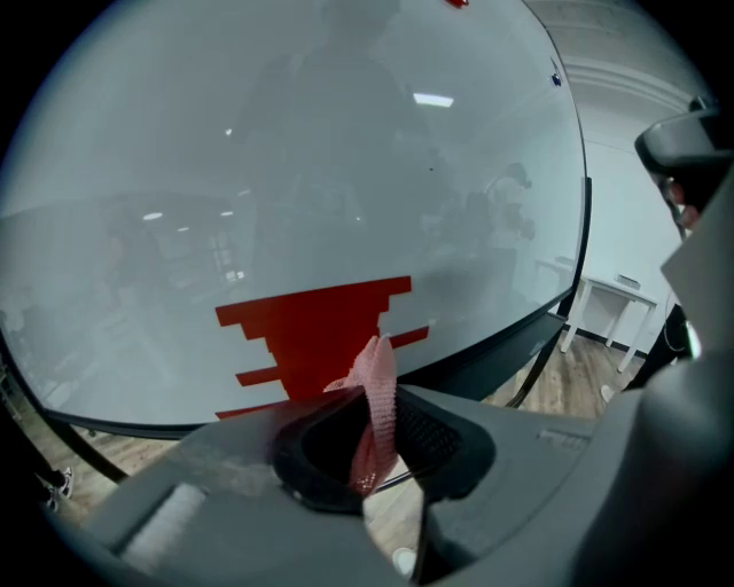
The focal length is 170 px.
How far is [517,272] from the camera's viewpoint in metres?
0.168

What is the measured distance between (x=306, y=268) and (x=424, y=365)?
0.120 meters

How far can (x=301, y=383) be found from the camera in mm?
101

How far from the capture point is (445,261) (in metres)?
0.124

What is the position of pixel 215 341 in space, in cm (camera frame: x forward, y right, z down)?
(7.6, -8.5, 2.5)

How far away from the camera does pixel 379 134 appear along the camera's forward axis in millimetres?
79

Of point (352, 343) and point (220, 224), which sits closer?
point (220, 224)

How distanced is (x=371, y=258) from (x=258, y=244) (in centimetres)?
6.2

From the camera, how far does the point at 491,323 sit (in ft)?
0.543

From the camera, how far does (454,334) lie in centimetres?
14.5

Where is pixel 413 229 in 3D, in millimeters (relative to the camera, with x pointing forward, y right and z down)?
(108, 29, -44)

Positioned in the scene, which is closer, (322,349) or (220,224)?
(220,224)

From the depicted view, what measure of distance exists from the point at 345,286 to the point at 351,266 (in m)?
0.012

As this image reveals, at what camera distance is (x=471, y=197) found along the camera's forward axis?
0.117 meters

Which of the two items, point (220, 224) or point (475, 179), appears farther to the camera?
point (475, 179)

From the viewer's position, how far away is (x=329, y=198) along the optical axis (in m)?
0.084

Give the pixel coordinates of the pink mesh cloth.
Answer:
(375, 396)

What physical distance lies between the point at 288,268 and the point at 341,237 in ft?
0.109
